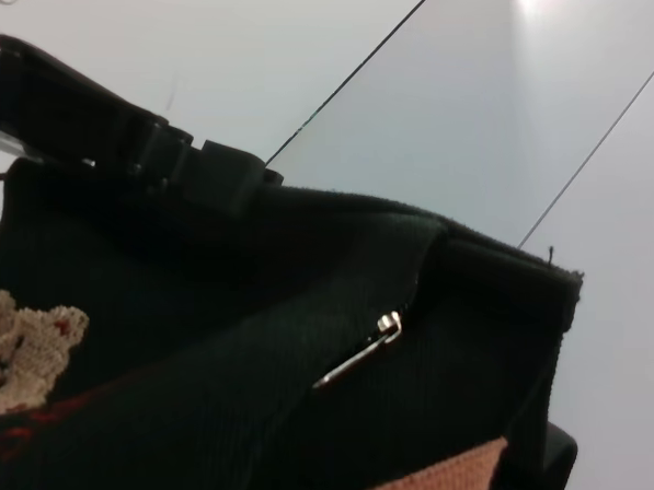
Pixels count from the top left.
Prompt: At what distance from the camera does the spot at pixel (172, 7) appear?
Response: 0.750 meters

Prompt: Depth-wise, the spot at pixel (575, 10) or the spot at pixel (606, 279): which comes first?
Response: the spot at pixel (606, 279)

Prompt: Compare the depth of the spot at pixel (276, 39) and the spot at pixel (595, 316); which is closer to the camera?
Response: the spot at pixel (595, 316)

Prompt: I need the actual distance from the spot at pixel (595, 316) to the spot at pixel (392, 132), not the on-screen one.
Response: 0.344 meters

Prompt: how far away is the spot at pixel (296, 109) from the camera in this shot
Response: 0.874 meters

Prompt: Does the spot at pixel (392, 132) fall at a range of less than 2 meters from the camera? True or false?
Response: true

